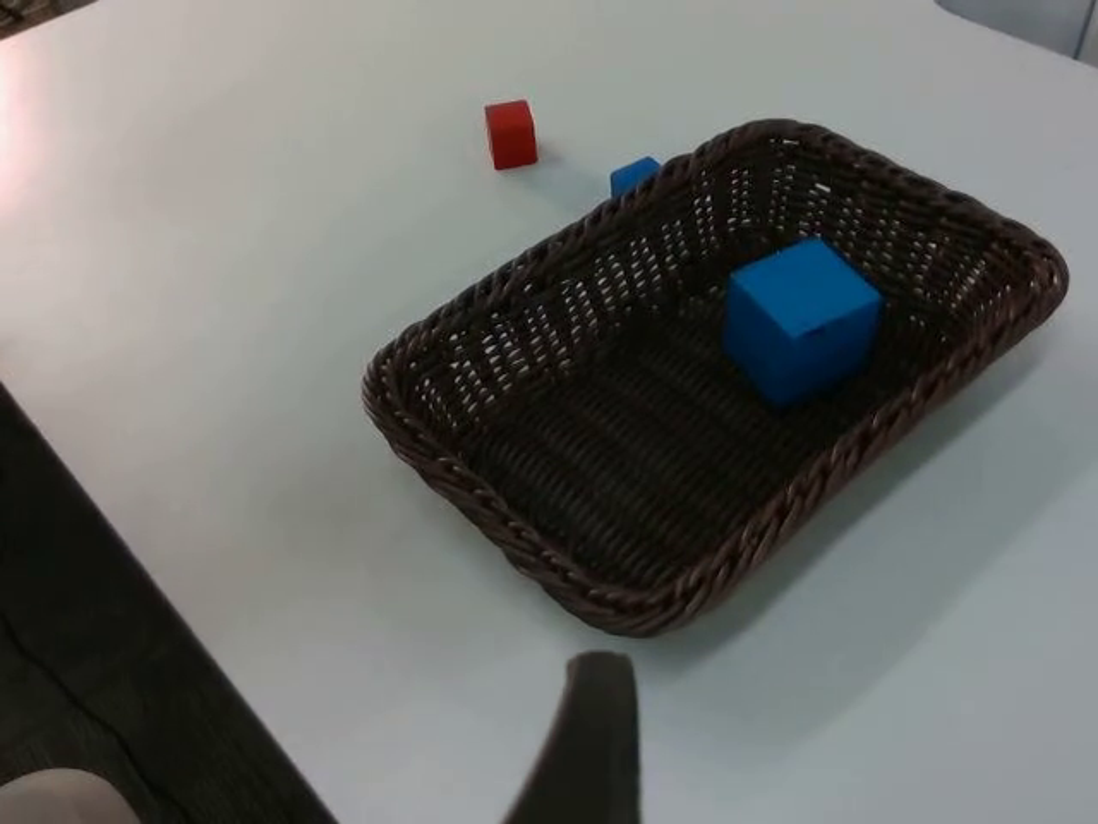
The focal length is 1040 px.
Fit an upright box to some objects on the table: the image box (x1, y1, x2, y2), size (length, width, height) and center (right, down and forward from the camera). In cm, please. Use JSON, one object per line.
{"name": "small blue block", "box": [724, 239, 882, 407], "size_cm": [5.2, 5.0, 6.9], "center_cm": [11.9, -3.3, 51.0]}

